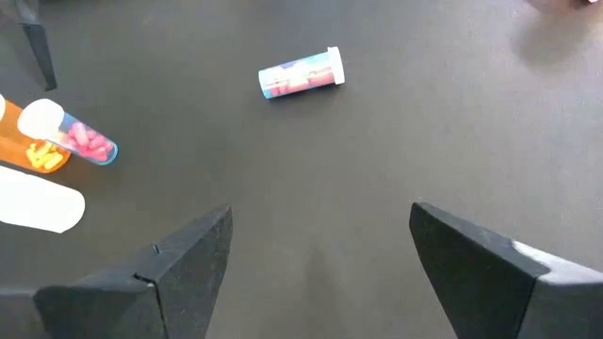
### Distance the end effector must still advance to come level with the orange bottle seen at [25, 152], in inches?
5.1 in.

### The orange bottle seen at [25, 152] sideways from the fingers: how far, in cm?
22.5 cm to the left.

